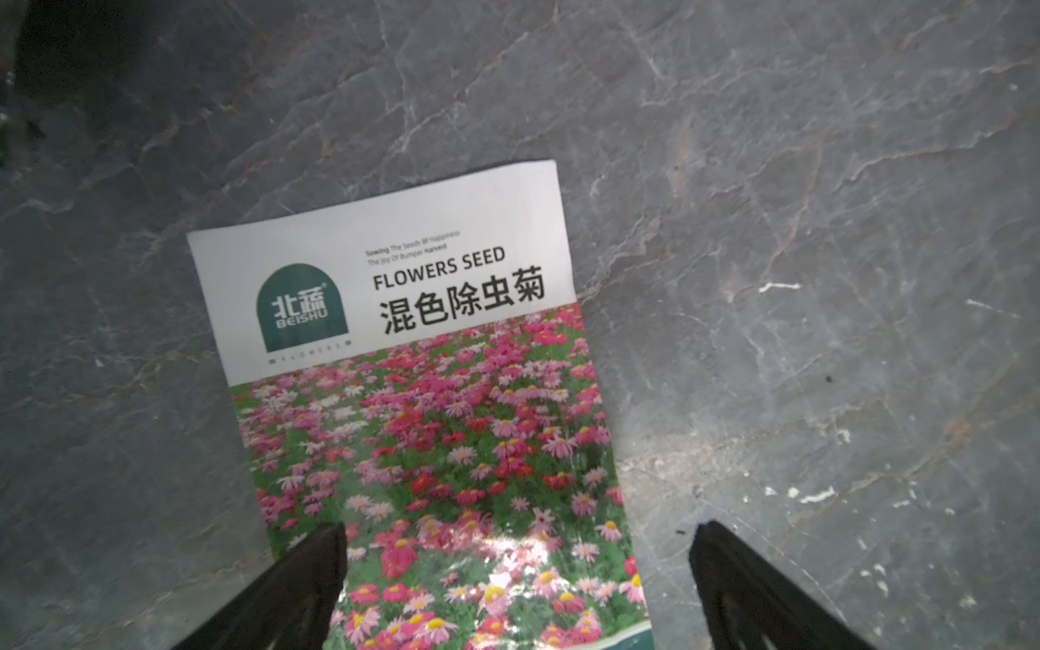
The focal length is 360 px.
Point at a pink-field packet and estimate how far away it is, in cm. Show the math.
Location: (427, 394)
Edge pixels: (253, 475), (602, 402)
Apparent size = sqrt((602 - 253)**2 + (475 - 402)**2) = 357 px
Real size ~ 11.1 cm
Depth = focal length * real size / apparent size = 360 * 11.1 / 357 = 11.2 cm
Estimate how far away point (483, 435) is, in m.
0.12
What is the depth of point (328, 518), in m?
0.11
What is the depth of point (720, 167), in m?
0.12
